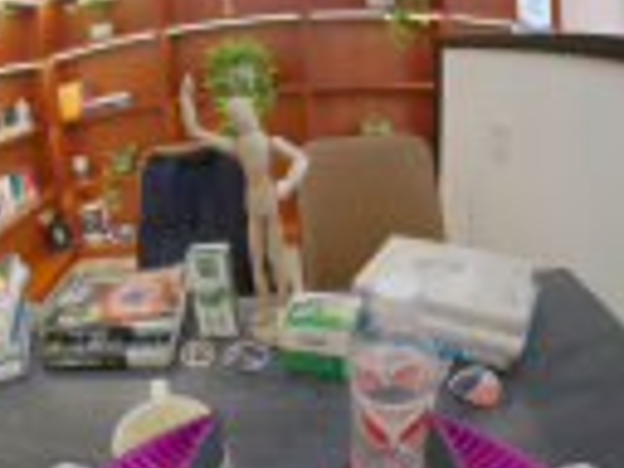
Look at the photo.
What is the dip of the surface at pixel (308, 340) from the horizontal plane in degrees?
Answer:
86 deg
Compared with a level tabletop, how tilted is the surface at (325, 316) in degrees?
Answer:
3 deg
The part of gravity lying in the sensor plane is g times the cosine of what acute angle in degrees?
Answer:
24 deg
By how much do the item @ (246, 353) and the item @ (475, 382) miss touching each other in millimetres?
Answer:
236 millimetres
